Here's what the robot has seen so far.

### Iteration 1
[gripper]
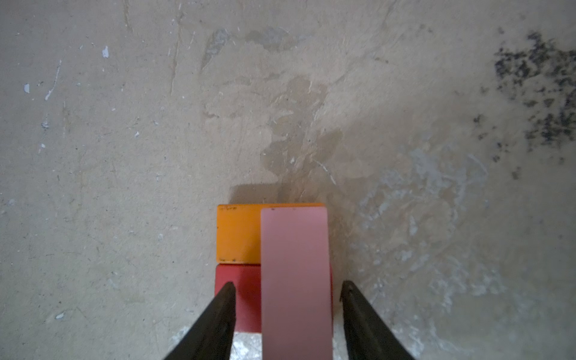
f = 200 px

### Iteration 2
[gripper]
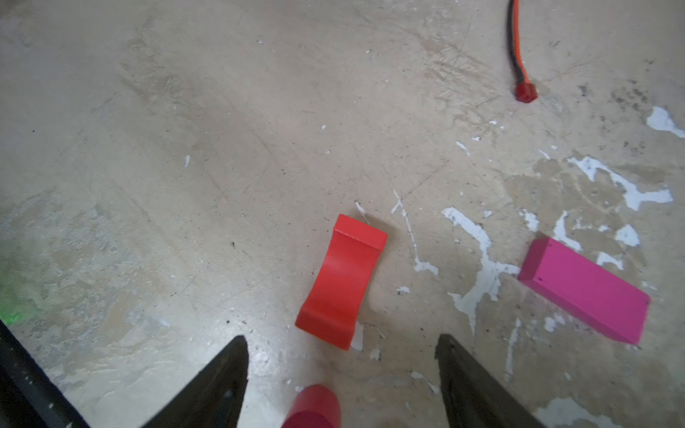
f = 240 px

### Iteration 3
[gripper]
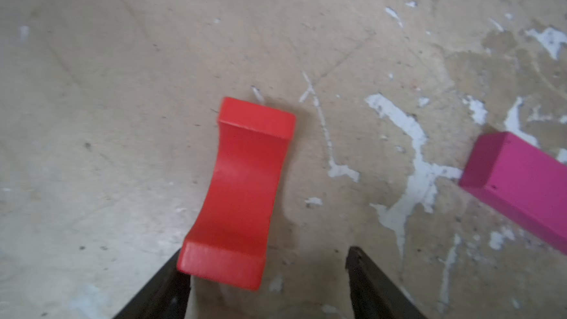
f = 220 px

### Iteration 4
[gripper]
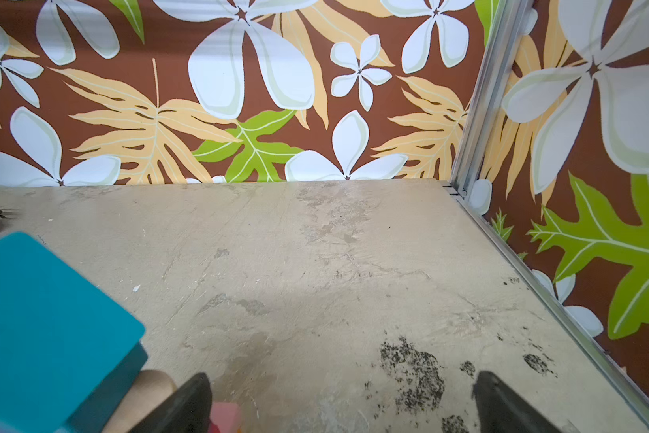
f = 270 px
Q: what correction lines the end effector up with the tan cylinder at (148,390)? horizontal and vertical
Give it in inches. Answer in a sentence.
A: In its own frame, the gripper should go toward the tan cylinder at (148,390) by 2.7 inches left and 0.1 inches down.
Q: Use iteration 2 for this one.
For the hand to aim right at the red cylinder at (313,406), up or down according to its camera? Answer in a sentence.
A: For the jaws to point directly at the red cylinder at (313,406), the camera frame direction is down.
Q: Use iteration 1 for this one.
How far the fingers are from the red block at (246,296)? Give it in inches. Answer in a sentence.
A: Distance from the claw tips to the red block at (246,296) is estimated at 0.8 inches.
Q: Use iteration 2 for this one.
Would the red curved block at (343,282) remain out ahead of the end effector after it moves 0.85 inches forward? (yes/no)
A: Yes
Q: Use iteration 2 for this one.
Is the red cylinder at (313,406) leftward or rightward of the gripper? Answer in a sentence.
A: Horizontally, the red cylinder at (313,406) is offset from the gripper to the left.
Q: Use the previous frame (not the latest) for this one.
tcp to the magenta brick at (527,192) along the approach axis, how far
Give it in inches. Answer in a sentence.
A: Moving straight along its axis, the tool tip reaches the level of the magenta brick at (527,192) after 0.5 inches.
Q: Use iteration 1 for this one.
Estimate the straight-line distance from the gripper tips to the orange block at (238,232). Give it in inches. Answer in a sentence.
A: The orange block at (238,232) is located 1.4 inches from the end effector's fingertips.
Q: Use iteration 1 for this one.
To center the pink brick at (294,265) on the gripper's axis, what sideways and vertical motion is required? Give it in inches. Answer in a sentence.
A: In the plane normal to the approach direction, the tool must move to align with the pink brick at (294,265) by 0.2 inches right and 0.7 inches up.
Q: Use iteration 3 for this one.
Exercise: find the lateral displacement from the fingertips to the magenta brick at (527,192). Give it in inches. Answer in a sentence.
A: The left/right displacement of the magenta brick at (527,192) relative to the tool tip is 4.6 inches right.
